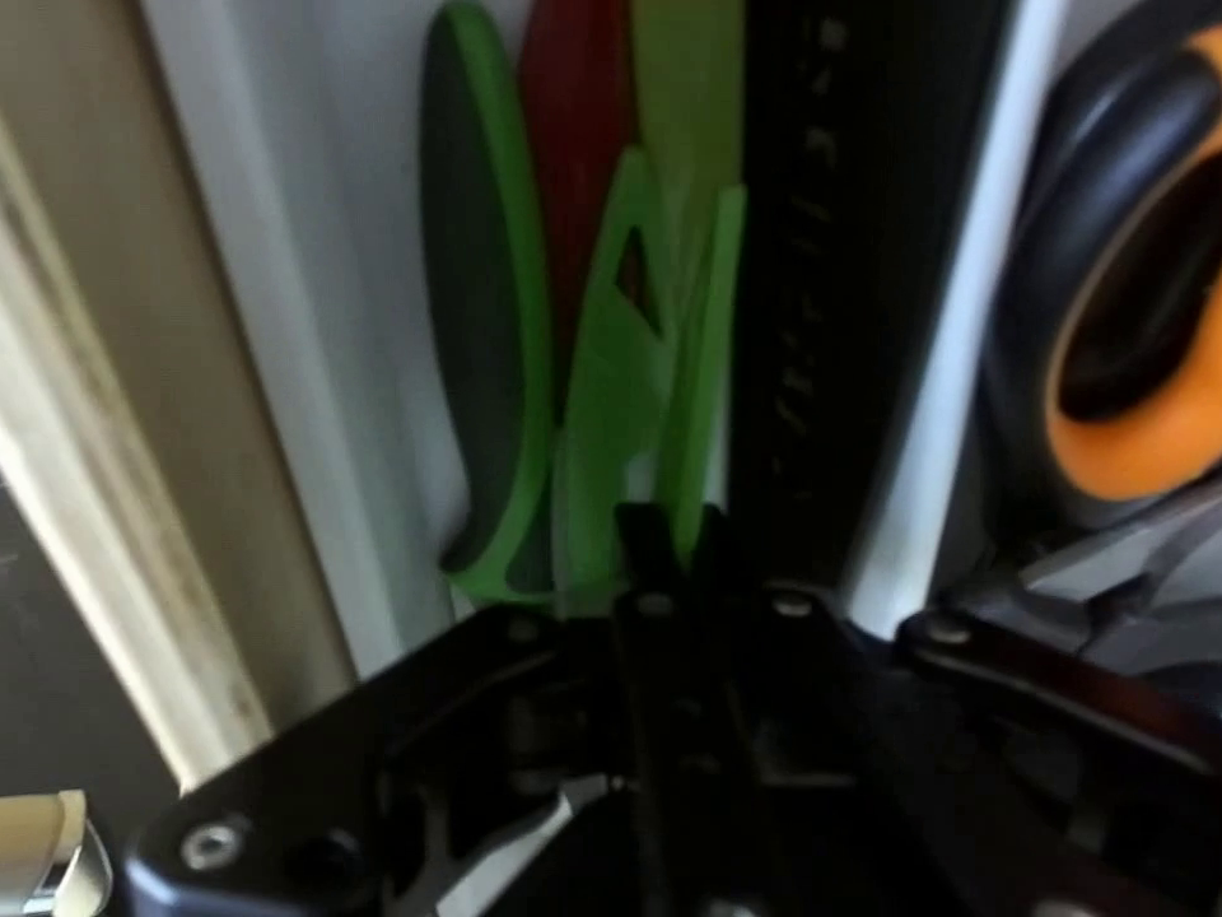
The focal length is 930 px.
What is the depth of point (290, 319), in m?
0.119
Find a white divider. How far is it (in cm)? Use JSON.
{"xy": [957, 319], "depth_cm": 12.9}
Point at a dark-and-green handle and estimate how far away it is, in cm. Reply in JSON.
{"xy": [486, 294], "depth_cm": 15.4}
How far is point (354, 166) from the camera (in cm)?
14.5
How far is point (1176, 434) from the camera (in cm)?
14.1
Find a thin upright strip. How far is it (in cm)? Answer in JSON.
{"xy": [699, 394], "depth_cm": 14.9}
